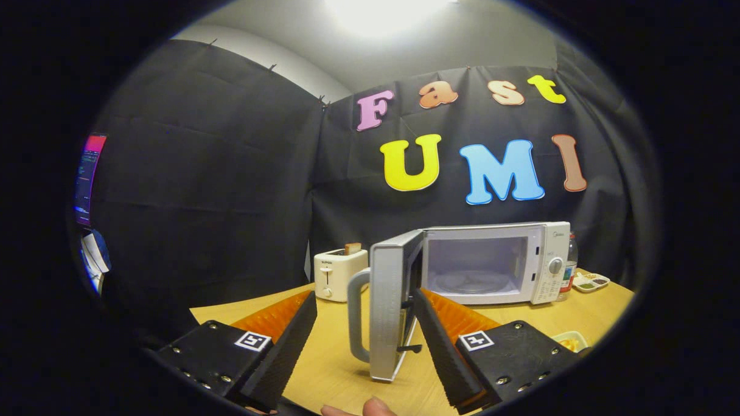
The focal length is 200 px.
The estimated depth of pixel column 454, row 115 from the camera is 83.1 cm.
As the crow flies, pixel column 288, row 149 to pixel column 454, row 115 is 90.2 cm.
The depth of pixel column 288, row 149 minus the depth of pixel column 282, row 320 comes out to 91.0 cm.
When pixel column 425, row 172 and pixel column 455, row 318 are compared by distance to the camera, the closer is pixel column 455, row 318.
Along the camera's viewing axis, pixel column 277, row 295 is 55.9 cm out.
Relative to the camera, pixel column 395, row 145 sits at a depth of 96.1 cm.
A string stretched from pixel column 425, row 172 to pixel column 395, row 145 would measure 23.8 cm.
